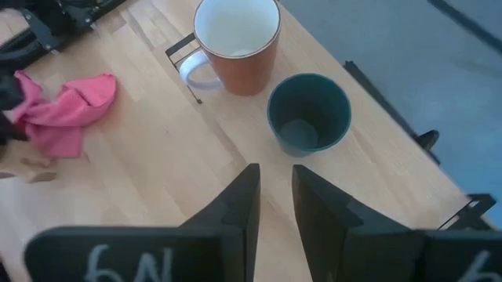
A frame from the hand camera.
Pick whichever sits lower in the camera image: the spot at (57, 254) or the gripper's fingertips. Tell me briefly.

In the camera image, the spot at (57, 254) appears lower than the gripper's fingertips.

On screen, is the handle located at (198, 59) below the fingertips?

No.

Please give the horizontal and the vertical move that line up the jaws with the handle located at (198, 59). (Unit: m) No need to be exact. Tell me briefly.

0.07 m left and 0.04 m up to line up with the handle located at (198, 59).

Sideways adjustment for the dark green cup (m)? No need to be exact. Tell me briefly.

Roughly 0.06 m right.

